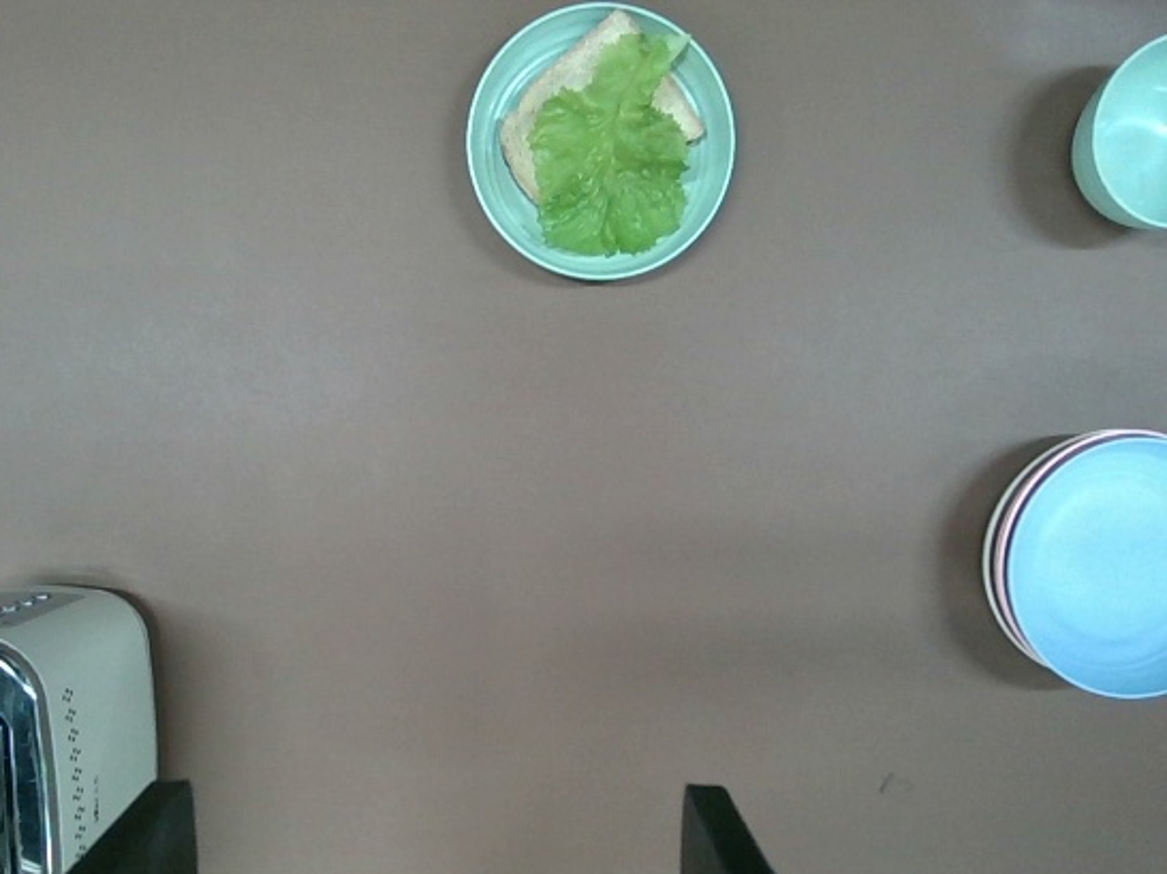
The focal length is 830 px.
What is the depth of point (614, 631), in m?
0.670
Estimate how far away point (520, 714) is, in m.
0.676
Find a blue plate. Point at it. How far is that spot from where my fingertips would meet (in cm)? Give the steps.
Where the fingertips would meet: at (437, 835), depth ≈ 16.4 cm
Blue plate: at (1101, 569), depth ≈ 65.8 cm
Ahead = object depth − fingertip depth = 65.8 − 16.4 = 49.4 cm
Right of the fingertips ≈ 50.1 cm
Down from the fingertips ≈ -2.4 cm
Distance = √(ahead² + right² + down²) = √(49.4² + 50.1² + (-2.4)²) = 70.4 cm
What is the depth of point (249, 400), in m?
0.649
